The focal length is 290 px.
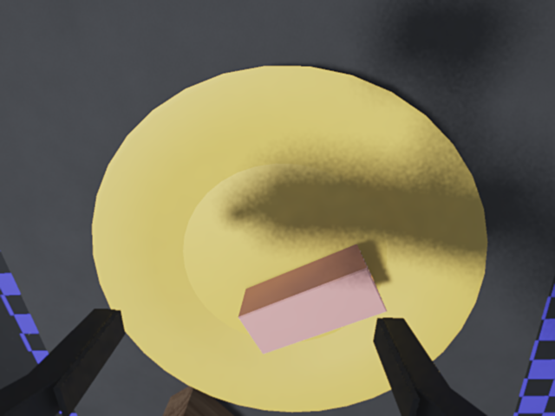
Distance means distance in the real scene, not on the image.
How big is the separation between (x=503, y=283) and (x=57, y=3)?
324 mm

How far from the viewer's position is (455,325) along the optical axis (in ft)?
0.616

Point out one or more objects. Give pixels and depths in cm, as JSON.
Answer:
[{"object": "block", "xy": [310, 301], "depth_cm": 17.2}, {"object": "plate", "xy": [277, 210], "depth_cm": 18.6}]

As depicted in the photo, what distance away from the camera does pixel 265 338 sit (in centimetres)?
18.4

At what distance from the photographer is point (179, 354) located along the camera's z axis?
217 millimetres

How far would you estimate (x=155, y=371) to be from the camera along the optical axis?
0.817 feet

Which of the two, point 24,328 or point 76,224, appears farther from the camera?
point 24,328

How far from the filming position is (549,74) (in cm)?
15.4

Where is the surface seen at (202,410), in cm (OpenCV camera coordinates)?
(-6.3, 16.9, 24.0)

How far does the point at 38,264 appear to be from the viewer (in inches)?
8.56

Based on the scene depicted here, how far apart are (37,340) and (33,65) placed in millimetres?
220

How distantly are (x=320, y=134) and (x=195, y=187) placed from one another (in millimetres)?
83

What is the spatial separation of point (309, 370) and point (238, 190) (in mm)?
151

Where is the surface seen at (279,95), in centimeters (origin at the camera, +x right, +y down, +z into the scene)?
(0.1, -5.8, 14.9)

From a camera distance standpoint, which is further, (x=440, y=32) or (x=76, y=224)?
(x=76, y=224)

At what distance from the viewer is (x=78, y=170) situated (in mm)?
189

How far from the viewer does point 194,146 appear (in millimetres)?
166
